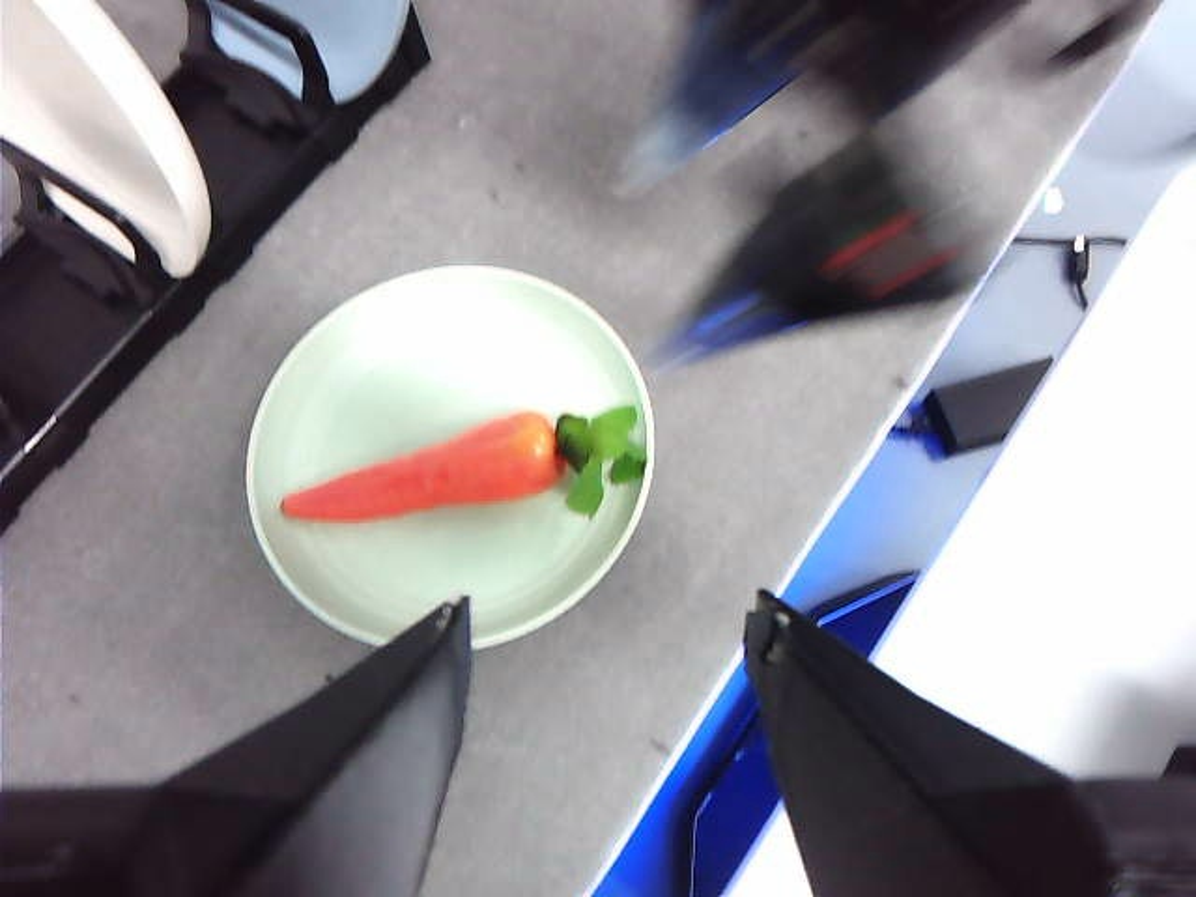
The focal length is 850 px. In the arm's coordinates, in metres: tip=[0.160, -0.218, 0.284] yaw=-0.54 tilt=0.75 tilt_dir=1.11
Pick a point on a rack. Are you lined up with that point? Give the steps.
Rack: pixel (56, 374)
Where the gripper would land, going straight down: (659, 736)
Error right in the image ≈ -0.314 m
Error up in the image ≈ 0.186 m
Image right, in the arm's axes = (cos(yaw), sin(yaw)) = (cos(-0.54), sin(-0.54)) = (0.858, -0.514)
Image up, in the arm's axes = (-sin(yaw), cos(yaw)) = (0.514, 0.858)
Move = error right · image right + error up · image up = -0.314 · (0.858, -0.514) + 0.186 · (0.514, 0.858) = (-0.174, 0.321) m
Target = tip + move = (0.160, -0.218) + (-0.174, 0.321) = (-0.014, 0.103) m
Length of the move = √((-0.174)² + 0.321²) = 0.365 m
Lined up (within 0.02 m)? 0.365 ≥ 0.02, so no
